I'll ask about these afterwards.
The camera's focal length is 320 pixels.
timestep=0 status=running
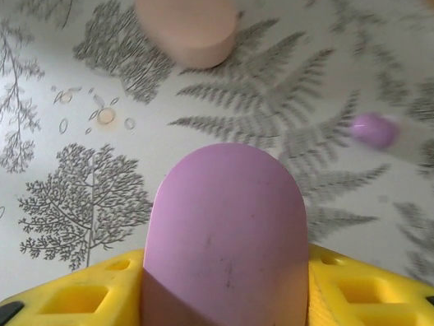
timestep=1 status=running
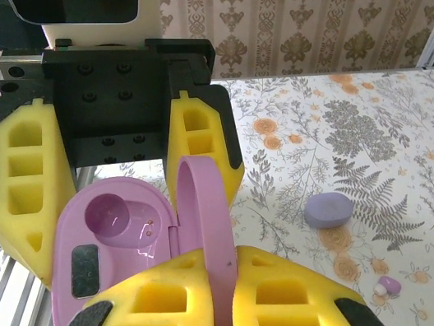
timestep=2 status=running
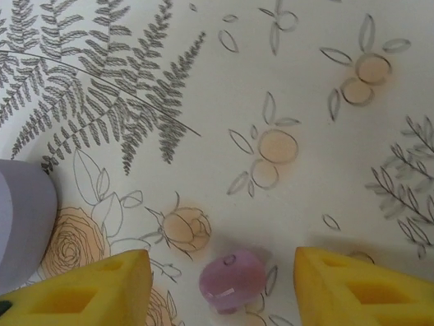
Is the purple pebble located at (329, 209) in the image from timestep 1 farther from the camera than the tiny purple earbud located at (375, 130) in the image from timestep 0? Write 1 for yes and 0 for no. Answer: 1
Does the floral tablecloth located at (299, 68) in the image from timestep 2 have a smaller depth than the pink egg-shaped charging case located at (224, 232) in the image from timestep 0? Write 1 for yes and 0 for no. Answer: 0
